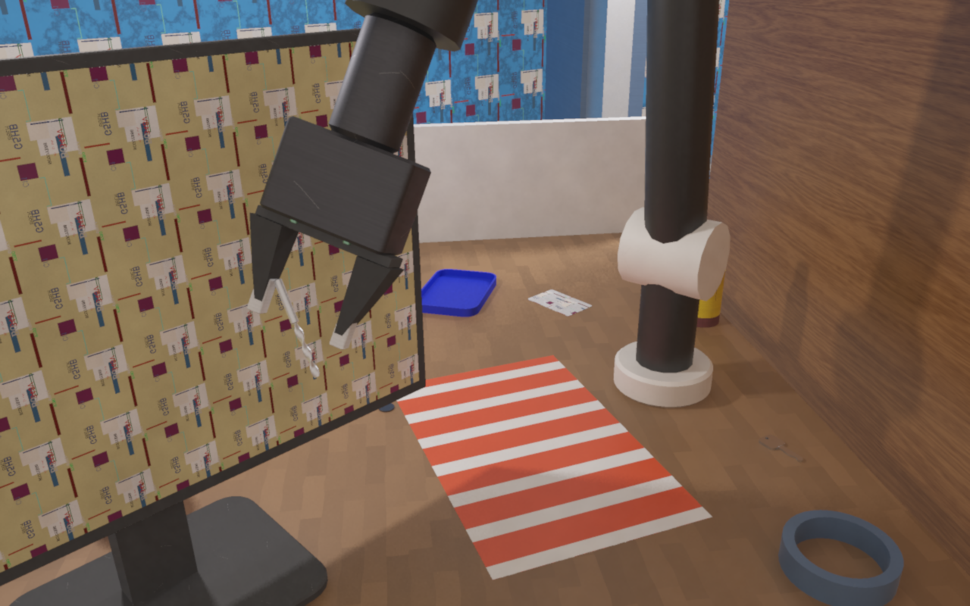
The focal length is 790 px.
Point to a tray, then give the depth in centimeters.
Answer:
[457, 292], 123.2 centimeters

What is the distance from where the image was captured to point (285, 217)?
1.481 ft

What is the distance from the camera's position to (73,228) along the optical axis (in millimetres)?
511

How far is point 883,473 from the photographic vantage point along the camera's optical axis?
3.277 feet

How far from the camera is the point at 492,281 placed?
1246 millimetres

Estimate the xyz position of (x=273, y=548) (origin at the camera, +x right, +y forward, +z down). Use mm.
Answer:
(-187, 698, 218)

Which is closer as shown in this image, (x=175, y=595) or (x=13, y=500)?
(x=13, y=500)

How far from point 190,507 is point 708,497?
1.663 ft

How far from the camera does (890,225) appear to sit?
95.6 centimetres

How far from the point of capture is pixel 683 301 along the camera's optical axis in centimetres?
89.0

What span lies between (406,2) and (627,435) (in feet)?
1.93

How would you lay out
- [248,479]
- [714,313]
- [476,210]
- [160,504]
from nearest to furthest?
[160,504] < [248,479] < [714,313] < [476,210]

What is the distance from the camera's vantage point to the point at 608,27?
238.5 centimetres

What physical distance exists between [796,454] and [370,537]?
45.3cm

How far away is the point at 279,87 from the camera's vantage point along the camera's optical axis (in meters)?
0.58

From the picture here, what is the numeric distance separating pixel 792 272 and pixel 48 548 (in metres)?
1.03

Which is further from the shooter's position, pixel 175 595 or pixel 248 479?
pixel 248 479

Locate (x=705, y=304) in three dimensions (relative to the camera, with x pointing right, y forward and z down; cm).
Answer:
(30.9, 110.2, 0.2)
